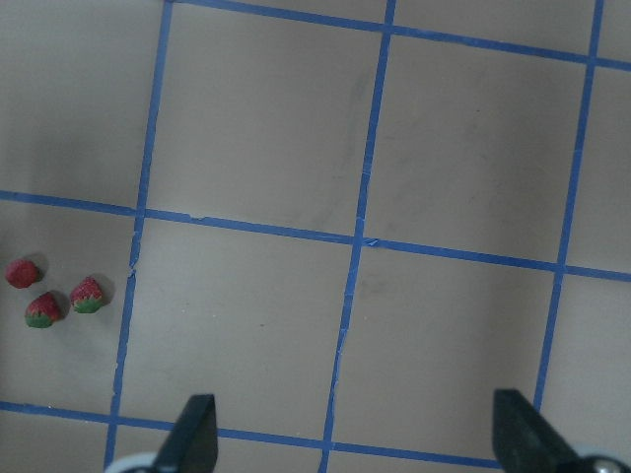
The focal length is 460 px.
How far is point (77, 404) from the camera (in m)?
0.52
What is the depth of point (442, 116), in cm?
51.5
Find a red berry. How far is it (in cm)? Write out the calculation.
Location: (21, 273)
Endpoints: (12, 261), (30, 285)
Apparent size = sqrt((30 - 12)^2 + (285 - 261)^2) = 30 px
Actual size ≈ 3.1 cm
Distance from the camera = focal length * actual size / apparent size = 460 * 3.1 / 30 = 47.5 cm
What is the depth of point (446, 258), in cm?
52.3
